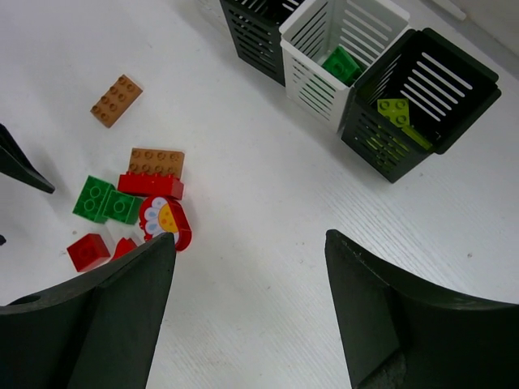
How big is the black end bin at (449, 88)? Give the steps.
Real size: about 12.3 cm
Opposite edges: (362, 155), (463, 52)
Size in the image = sqrt((463 - 362)^2 + (155 - 52)^2) = 144 px
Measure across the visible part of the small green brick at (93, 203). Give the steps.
Real size: about 4.7 cm
Opposite edges: (87, 219), (103, 181)
Size in the image = sqrt((103 - 87)^2 + (219 - 181)^2) = 41 px
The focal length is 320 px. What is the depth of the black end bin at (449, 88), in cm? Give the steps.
Distance = focal length * real size / size in the image = 320 * 12.3 / 144 = 27.3 cm
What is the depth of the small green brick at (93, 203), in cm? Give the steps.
Distance = focal length * real size / size in the image = 320 * 4.7 / 41 = 36.7 cm
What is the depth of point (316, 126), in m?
0.36
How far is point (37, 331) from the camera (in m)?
0.06
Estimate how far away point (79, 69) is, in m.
0.42
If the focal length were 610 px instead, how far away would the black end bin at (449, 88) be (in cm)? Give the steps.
Distance = focal length * real size / size in the image = 610 * 12.3 / 144 = 52.1 cm
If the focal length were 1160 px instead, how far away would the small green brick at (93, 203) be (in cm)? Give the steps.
Distance = focal length * real size / size in the image = 1160 * 4.7 / 41 = 133.0 cm
